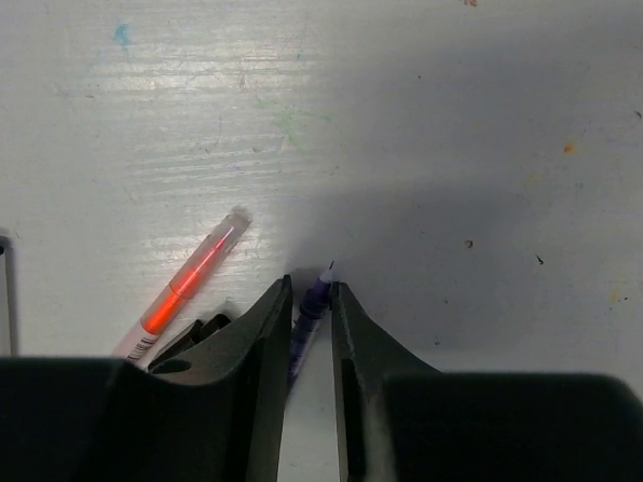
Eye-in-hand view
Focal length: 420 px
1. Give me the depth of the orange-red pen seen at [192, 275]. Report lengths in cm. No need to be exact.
15 centimetres
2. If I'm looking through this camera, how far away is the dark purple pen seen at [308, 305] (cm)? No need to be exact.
15 centimetres
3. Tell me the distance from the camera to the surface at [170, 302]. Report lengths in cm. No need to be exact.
15 centimetres
